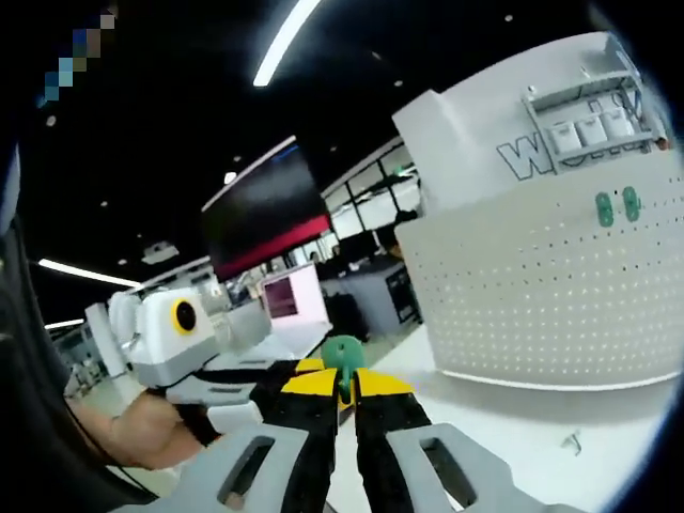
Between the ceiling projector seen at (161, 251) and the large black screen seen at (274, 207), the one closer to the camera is the large black screen.
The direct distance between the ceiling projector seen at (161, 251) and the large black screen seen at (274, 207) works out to 498.8 cm.
